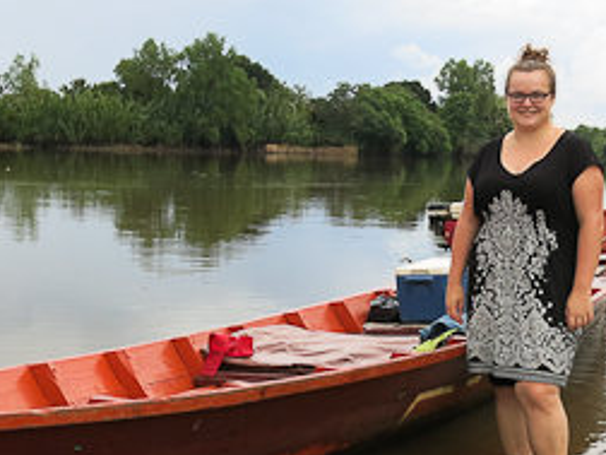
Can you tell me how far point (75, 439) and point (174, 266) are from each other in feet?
34.4

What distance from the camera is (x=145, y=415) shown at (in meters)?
4.15

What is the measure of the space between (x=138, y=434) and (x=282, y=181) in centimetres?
3755

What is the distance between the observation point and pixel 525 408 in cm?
528

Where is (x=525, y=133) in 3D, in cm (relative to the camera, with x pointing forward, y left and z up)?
(494, -112, 47)

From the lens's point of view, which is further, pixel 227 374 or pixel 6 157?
pixel 6 157

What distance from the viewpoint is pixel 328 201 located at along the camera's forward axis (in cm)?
3080

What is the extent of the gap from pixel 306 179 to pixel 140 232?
1049 inches

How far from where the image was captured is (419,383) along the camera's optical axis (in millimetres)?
6097

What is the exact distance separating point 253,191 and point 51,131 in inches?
1890

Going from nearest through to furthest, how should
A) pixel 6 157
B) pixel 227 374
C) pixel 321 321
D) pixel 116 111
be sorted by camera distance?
1. pixel 227 374
2. pixel 321 321
3. pixel 6 157
4. pixel 116 111

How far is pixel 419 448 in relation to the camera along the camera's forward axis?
6.51m

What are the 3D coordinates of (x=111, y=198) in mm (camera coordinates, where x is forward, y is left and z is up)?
(27146, 5358, 788)

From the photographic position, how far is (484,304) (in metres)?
5.07

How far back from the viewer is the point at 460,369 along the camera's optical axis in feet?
21.4

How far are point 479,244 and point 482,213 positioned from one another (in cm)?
16

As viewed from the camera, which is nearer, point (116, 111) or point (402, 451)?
point (402, 451)

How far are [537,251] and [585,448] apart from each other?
248cm

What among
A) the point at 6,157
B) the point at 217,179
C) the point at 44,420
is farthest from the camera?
the point at 6,157

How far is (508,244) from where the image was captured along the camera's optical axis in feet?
16.2

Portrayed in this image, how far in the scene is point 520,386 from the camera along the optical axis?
512 cm

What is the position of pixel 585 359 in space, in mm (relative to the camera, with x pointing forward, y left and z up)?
(9493, -2797, -1312)

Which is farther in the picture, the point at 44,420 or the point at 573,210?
the point at 573,210
